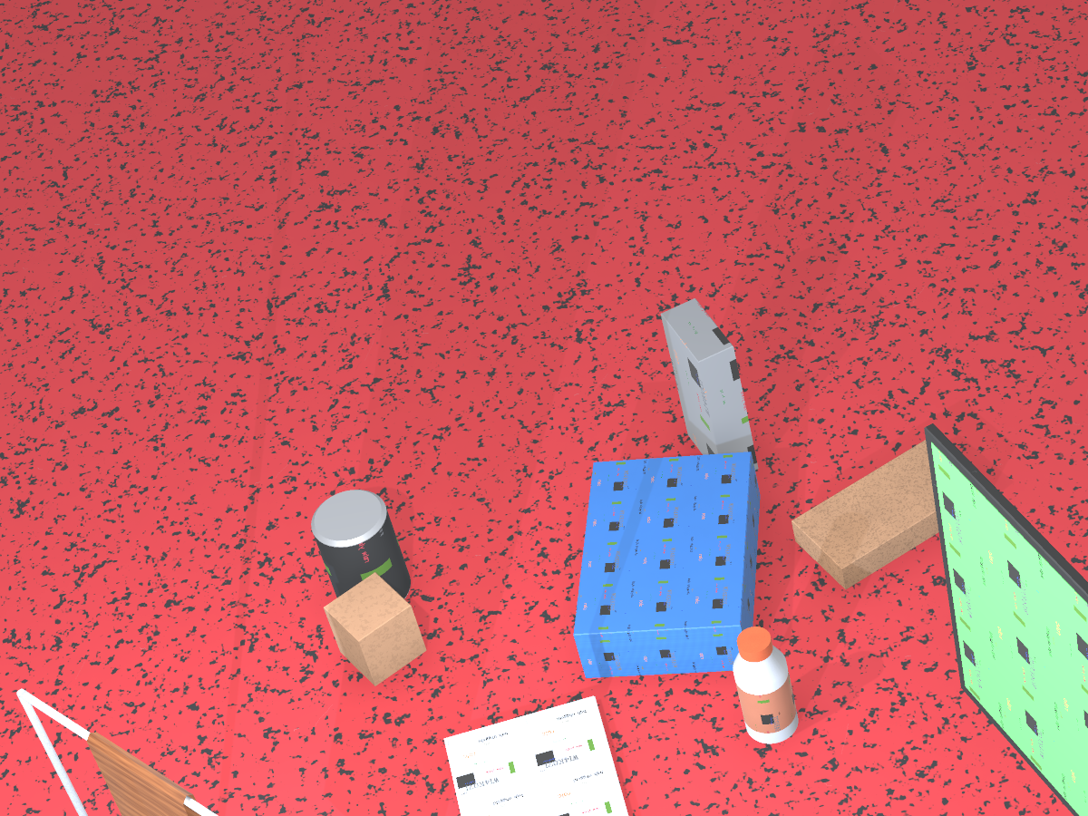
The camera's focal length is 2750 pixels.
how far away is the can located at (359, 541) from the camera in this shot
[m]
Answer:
about 2.60 m
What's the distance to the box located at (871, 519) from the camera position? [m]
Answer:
about 2.60 m
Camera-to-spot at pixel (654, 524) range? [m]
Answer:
about 2.60 m
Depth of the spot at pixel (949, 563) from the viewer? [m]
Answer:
about 2.18 m
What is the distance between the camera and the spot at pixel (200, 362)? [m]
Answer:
about 2.99 m
